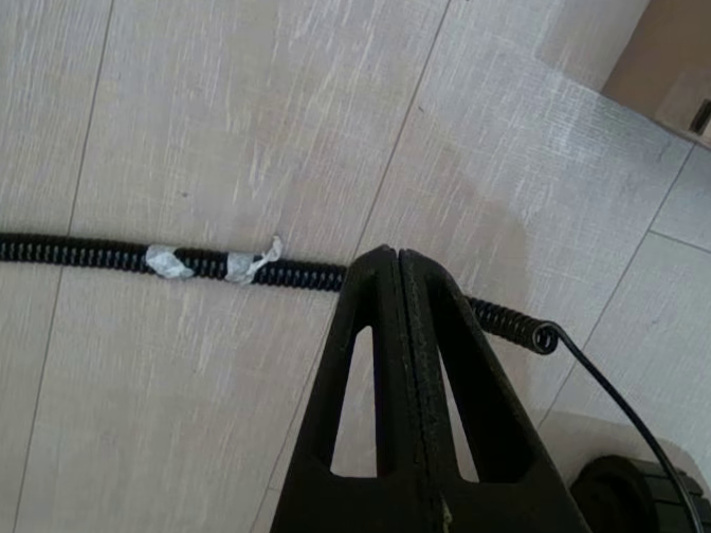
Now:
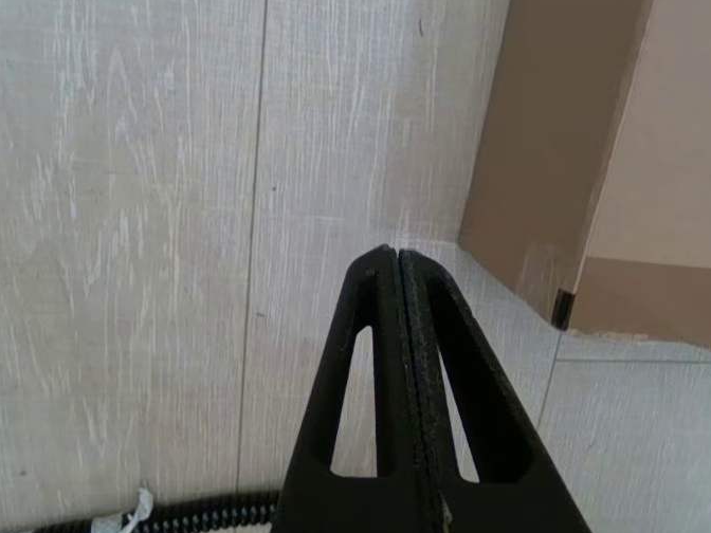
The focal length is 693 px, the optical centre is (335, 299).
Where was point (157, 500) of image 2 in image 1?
[284, 252]
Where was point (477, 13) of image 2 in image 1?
out of view
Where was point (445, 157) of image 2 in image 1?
[615, 12]
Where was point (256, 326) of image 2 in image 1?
[414, 119]
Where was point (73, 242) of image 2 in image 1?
out of view
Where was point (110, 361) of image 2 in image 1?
[287, 114]
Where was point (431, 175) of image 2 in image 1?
[598, 25]
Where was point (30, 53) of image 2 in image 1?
out of view
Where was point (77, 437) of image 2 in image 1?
[239, 175]
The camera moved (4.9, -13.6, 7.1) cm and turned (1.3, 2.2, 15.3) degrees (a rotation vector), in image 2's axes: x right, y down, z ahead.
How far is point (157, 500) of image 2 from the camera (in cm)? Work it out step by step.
In image 1: (284, 252)
Lens distortion: small
Corrected for the turn = (284, 252) rotated by (-1.3, -2.2, -15.3) degrees = (249, 286)
Shift in y = 286 − 500 = -214 px
Pixels from centre = 286 − 299 = -13 px
Depth = (focal length × move down − pixels from centre × move ahead) ÷ shift = (693 × (-13.6) − (-13) × 7.1) ÷ (-214) = (-9424.8 − (-92.3)) ÷ (-214) = -9332.5 ÷ (-214) = 43.6 cm
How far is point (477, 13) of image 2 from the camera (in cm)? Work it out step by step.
In image 1: out of view, so can't triangulate
Depth ≈ 36.3 cm
